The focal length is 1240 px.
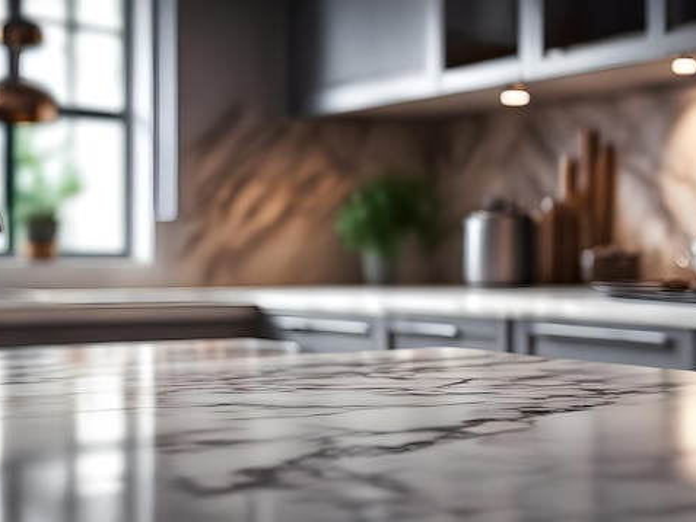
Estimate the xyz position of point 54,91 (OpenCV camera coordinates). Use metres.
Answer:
(-1.00, -0.58, 4.23)

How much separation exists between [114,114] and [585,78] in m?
1.74

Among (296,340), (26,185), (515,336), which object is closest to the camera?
(515,336)

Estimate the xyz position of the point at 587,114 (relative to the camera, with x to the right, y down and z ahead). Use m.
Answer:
(0.74, -0.46, 3.83)

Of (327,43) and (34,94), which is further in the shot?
(327,43)

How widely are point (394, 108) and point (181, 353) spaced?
97.7 inches

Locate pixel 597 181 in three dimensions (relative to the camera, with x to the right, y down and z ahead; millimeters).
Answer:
(763, -243, 3770)

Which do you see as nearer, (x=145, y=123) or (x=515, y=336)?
(x=515, y=336)

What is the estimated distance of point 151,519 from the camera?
1.87 ft

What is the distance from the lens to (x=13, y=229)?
409 cm

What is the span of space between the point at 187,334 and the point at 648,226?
1.39 m

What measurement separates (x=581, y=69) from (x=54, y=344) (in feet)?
5.05

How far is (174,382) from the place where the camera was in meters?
1.16

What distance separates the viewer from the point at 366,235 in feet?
13.7

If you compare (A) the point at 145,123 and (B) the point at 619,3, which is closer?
(B) the point at 619,3

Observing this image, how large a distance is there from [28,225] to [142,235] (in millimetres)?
411

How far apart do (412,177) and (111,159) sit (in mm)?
1077

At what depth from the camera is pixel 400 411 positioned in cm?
93

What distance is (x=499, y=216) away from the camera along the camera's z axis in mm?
3546

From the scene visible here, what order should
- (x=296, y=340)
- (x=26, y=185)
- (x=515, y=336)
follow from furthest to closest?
1. (x=26, y=185)
2. (x=296, y=340)
3. (x=515, y=336)

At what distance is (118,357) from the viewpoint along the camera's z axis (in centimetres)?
149

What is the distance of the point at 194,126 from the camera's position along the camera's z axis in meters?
4.14

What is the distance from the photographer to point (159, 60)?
13.8 ft
